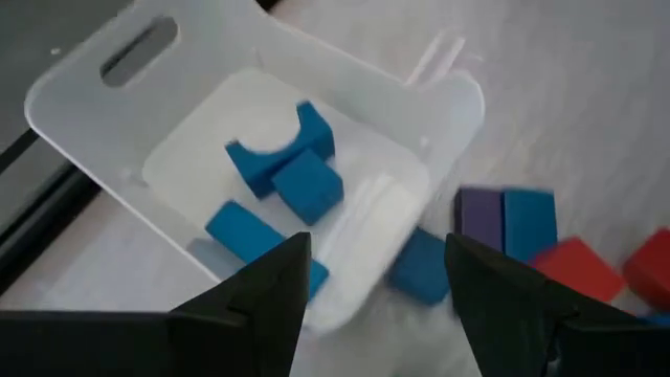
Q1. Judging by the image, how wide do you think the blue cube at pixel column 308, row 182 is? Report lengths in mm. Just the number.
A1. 32

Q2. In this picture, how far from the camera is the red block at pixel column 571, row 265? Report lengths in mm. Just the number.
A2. 158

